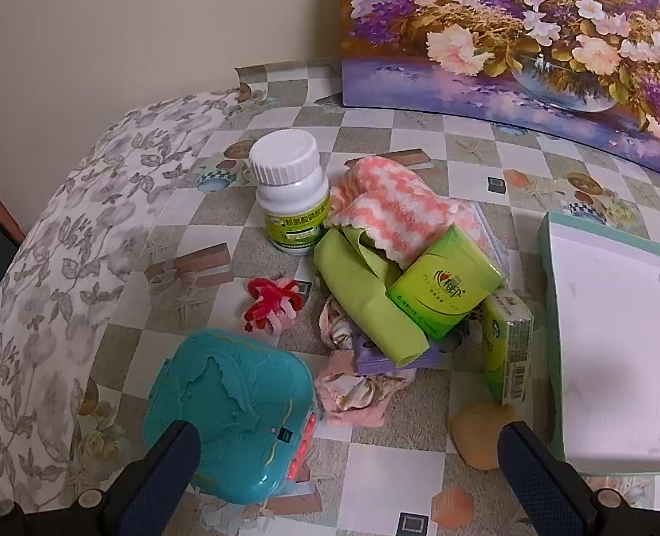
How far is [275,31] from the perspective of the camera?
0.497m

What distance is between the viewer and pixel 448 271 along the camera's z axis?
207mm

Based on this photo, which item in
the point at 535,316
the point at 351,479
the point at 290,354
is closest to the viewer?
the point at 290,354

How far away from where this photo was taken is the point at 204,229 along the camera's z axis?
13.98 inches

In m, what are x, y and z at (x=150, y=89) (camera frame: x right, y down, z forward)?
(-0.367, -0.382, 0.593)

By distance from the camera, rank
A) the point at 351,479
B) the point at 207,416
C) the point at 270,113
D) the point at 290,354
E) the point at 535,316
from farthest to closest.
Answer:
the point at 270,113 > the point at 535,316 > the point at 351,479 > the point at 290,354 > the point at 207,416

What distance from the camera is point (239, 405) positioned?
0.506ft

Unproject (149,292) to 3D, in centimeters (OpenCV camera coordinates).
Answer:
(-17.8, 1.9, 31.6)

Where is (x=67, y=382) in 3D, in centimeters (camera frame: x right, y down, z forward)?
(-26.5, 10.1, 26.6)

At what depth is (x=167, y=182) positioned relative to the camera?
0.419 meters

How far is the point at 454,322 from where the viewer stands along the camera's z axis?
21.3 cm

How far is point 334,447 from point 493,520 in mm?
125

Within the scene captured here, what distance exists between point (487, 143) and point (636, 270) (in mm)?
238

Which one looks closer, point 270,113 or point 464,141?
point 464,141

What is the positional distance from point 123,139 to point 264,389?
594 mm

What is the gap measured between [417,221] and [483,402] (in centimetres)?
13.4

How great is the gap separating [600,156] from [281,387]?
1.731 ft

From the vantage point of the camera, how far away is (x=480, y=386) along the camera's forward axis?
0.758ft

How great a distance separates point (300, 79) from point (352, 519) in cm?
56.7

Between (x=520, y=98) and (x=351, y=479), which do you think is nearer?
(x=351, y=479)

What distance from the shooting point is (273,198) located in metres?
0.263

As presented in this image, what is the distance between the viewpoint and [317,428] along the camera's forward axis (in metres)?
0.228

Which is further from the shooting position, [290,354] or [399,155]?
[399,155]
